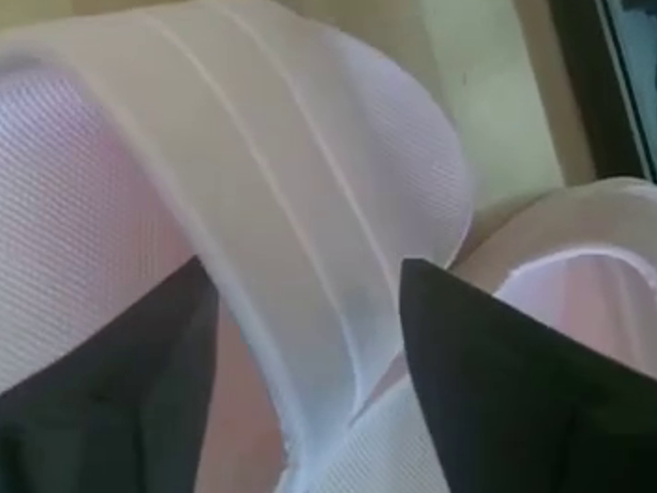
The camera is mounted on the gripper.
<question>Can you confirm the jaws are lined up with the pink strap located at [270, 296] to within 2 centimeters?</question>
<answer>yes</answer>
